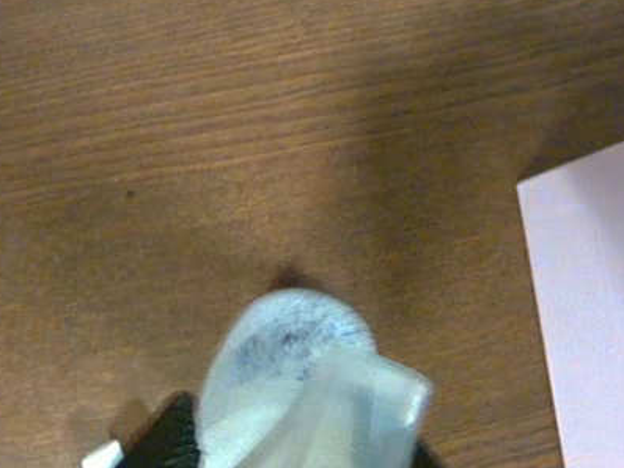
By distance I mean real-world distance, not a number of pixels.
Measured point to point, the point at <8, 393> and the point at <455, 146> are 23.4 centimeters apart.
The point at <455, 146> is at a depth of 23.2 centimeters.
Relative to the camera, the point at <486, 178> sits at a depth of 23.1 centimeters.
